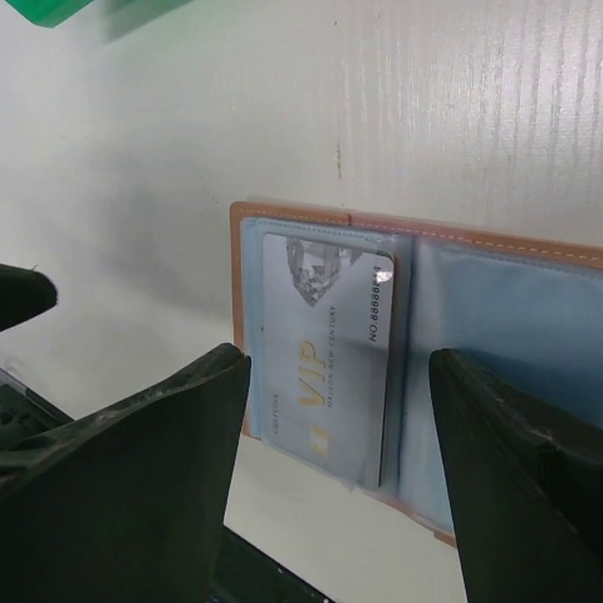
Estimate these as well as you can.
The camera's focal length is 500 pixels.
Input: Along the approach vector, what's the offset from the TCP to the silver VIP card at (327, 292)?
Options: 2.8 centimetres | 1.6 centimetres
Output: 2.8 centimetres
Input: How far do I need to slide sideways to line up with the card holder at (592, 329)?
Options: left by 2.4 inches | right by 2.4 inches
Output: right by 2.4 inches
